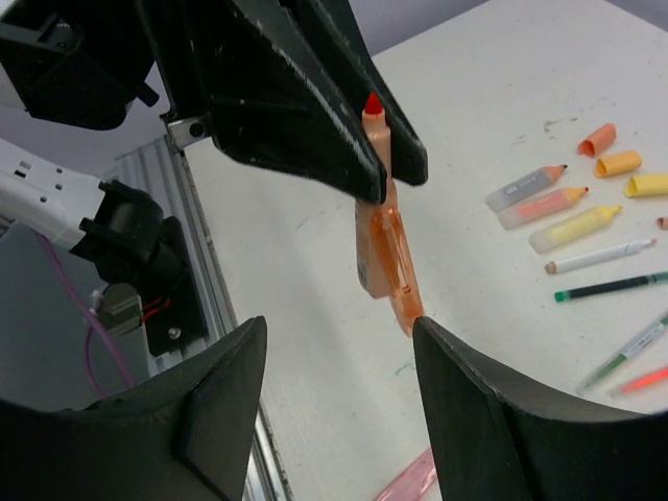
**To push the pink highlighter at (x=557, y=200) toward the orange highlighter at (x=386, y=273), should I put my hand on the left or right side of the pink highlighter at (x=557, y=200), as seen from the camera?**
right

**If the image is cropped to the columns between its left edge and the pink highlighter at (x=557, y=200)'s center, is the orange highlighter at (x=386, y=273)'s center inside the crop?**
yes

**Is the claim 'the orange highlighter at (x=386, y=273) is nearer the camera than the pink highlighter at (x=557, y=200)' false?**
no

